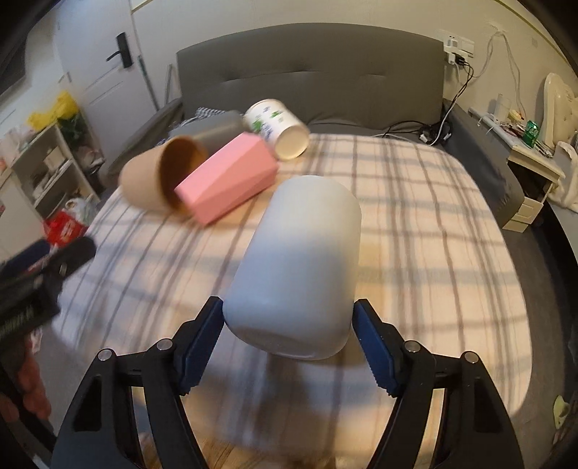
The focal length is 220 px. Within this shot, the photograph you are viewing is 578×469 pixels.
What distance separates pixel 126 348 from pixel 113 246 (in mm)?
143

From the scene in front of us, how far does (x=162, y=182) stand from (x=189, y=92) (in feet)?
3.09

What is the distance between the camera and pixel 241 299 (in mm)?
94

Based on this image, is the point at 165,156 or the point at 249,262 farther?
the point at 165,156

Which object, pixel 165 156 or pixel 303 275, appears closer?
pixel 303 275

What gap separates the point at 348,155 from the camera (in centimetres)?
28.5

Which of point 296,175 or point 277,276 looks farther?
point 296,175

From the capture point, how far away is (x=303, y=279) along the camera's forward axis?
0.311ft

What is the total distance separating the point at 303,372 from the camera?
0.13 meters

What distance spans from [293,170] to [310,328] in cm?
22.4

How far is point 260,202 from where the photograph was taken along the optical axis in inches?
9.39

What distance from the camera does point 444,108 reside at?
0.61 metres

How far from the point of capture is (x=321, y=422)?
0.11 metres

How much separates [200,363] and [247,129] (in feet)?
0.94

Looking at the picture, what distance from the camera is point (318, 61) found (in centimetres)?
62.9

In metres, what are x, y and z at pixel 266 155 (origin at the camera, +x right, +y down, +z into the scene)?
(-0.023, -0.087, 0.211)

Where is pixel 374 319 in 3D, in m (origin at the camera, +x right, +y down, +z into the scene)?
(0.037, 0.033, 0.088)

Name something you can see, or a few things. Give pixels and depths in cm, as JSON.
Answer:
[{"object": "white cup", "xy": [300, 267], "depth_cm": 9.8}]
